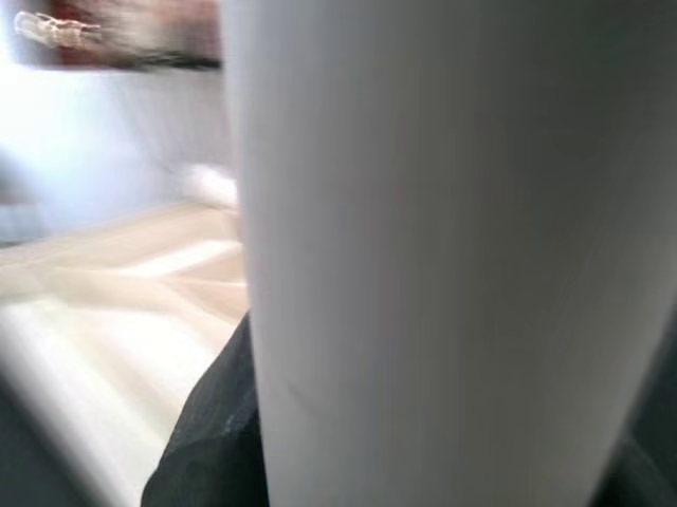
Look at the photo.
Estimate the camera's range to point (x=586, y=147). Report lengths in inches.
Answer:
1.6 in
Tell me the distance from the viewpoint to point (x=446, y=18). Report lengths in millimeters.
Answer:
38 mm
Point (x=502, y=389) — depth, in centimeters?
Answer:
5.2 cm
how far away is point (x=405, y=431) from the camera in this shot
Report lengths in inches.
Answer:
2.2 in
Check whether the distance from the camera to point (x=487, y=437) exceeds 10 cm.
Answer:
No
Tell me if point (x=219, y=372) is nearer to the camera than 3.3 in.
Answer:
Yes
